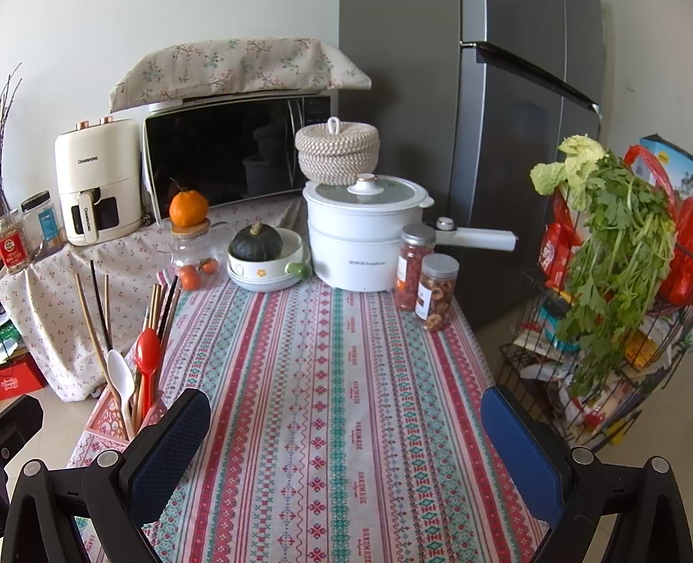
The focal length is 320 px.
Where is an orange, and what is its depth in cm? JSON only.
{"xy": [189, 212], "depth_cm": 55.9}
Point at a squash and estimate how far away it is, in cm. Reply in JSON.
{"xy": [260, 256], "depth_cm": 58.7}
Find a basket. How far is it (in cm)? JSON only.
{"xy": [111, 418], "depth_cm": 26.6}
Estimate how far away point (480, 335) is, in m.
0.953
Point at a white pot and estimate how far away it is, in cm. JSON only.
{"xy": [364, 236], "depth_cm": 53.9}
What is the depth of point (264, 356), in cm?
47.9
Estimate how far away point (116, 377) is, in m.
0.265
